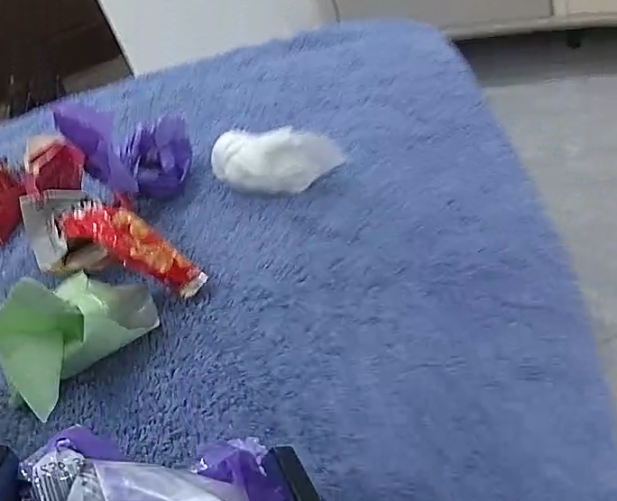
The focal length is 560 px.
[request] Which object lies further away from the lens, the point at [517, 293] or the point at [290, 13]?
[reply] The point at [290, 13], it's more distant.
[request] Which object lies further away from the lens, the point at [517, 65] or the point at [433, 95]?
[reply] The point at [517, 65], it's more distant.
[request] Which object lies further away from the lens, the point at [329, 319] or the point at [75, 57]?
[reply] The point at [75, 57], it's more distant.
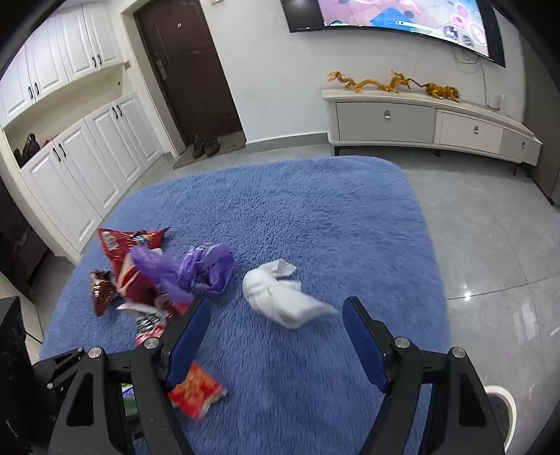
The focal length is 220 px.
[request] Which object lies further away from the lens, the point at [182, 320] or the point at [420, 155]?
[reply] The point at [420, 155], it's more distant.
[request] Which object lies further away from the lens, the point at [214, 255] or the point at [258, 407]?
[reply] The point at [214, 255], it's more distant.
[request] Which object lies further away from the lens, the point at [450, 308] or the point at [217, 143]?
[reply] The point at [217, 143], it's more distant.
